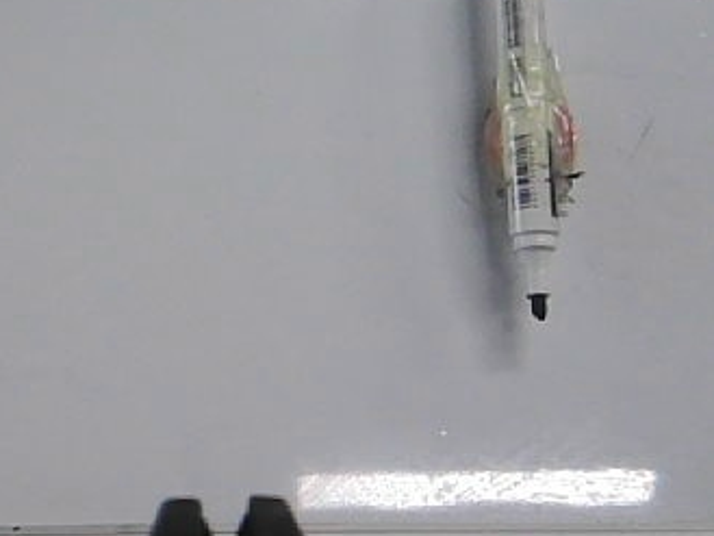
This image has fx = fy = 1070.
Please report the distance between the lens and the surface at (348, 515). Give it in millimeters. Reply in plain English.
The surface at (348, 515) has a depth from the camera of 330 mm.
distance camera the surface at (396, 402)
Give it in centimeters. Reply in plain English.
The camera sees the surface at (396, 402) at a depth of 34.1 cm.
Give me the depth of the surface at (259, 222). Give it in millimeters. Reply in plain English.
In camera coordinates, the surface at (259, 222) has a depth of 352 mm.
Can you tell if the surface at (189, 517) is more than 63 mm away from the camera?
yes
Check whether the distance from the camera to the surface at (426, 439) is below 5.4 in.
no
